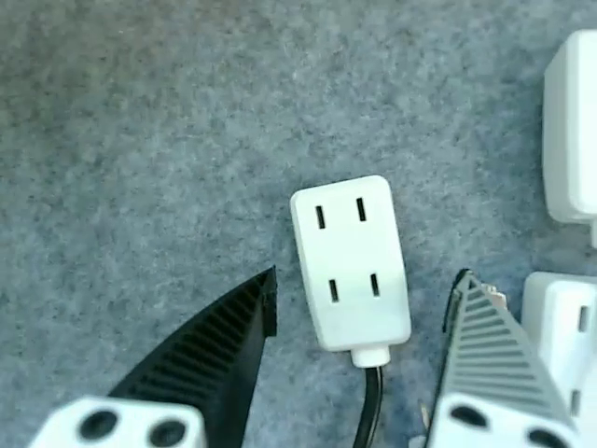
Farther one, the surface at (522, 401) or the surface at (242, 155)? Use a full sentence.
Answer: Comparing how far the surface at (522, 401) and the surface at (242, 155) are from the camera, the farther is the surface at (242, 155).
